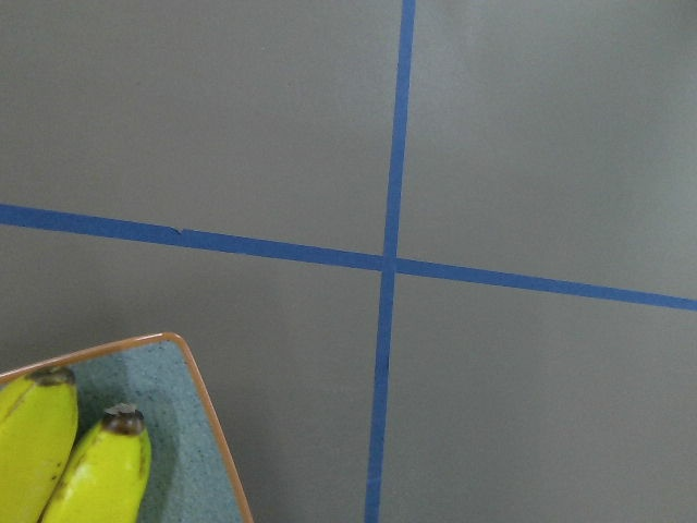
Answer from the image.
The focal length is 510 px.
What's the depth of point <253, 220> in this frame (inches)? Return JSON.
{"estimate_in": 11.9}
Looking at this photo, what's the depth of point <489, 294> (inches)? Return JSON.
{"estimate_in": 14.5}
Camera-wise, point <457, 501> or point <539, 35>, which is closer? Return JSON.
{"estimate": "point <457, 501>"}
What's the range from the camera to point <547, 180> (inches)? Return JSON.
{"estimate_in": 15.7}
